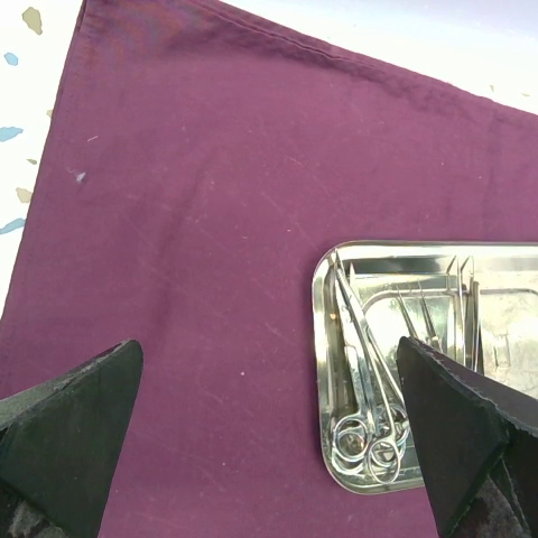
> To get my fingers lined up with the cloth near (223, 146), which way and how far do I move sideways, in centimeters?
Approximately 3.9 cm to the left.
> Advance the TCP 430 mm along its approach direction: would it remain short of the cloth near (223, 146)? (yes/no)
no
